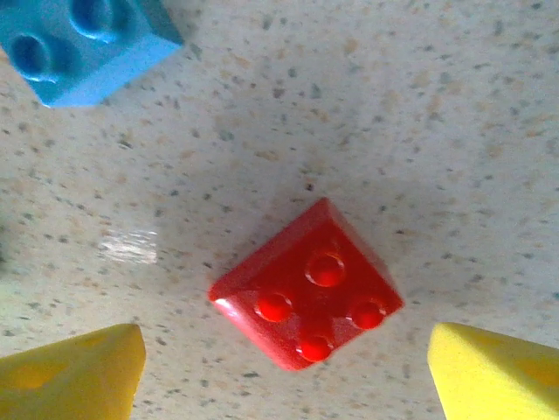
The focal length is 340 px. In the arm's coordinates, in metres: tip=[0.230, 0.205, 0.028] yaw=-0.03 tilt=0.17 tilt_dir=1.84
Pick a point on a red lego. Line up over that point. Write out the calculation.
Red lego: at (313, 288)
Going straight down, the gripper lands at: (285, 340)
Error right in the image ≈ 0.007 m
Error up in the image ≈ 0.017 m
Image right, in the arm's axes = (cos(yaw), sin(yaw)) = (cos(-0.03), sin(-0.03)) = (1.000, -0.030)
Image up, in the arm's axes = (-sin(yaw), cos(yaw)) = (0.030, 1.000)
Move = error right * image right + error up * image up = 0.007 * (1.000, -0.030) + 0.017 * (0.030, 1.000) = (0.008, 0.017) m
Goal = tip + move = (0.230, 0.205) + (0.008, 0.017) = (0.238, 0.222) m
Length of the move = sqrt(0.008^2 + 0.017^2) = 0.019 m
Already lined up (within 0.02 m)? 0.019 < 0.02, so yes
